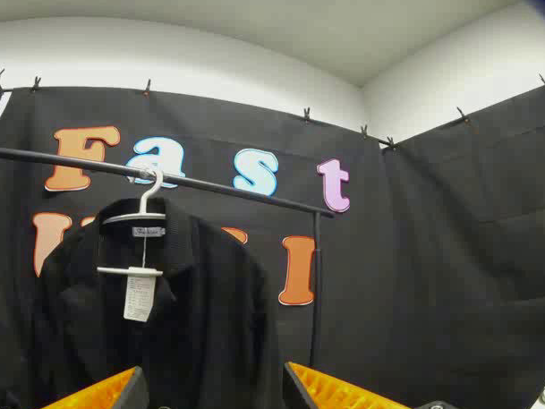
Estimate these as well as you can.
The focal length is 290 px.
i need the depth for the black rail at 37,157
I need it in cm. Approx. 32.6 centimeters.
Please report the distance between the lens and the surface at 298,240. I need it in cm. Approx. 117.3 centimeters.
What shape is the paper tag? Roughly rectangular
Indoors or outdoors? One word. Indoors
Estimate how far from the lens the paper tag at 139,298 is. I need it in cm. Approx. 39.1 centimeters.
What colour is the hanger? The hanger is white.
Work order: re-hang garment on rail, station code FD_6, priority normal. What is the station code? FD_6
